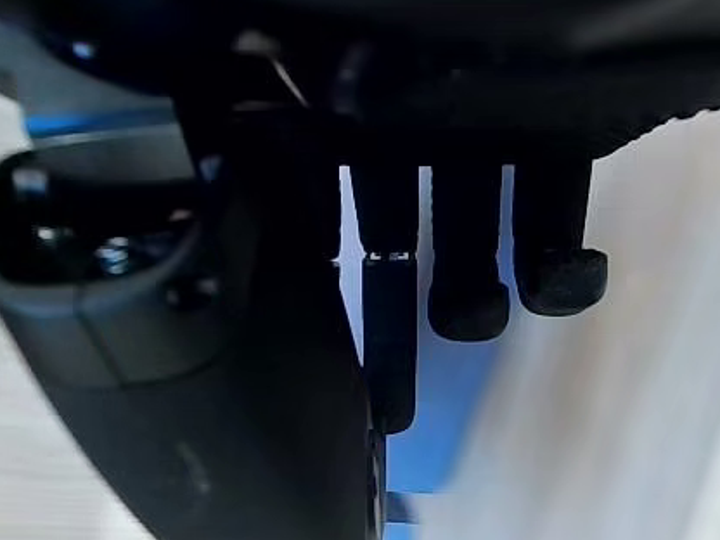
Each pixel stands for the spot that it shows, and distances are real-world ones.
d(point <45, 89>, point <135, 348>): 24 mm
d(point <584, 279>, point <539, 59>): 74 mm
d(point <14, 52>, point <374, 507>): 80 mm
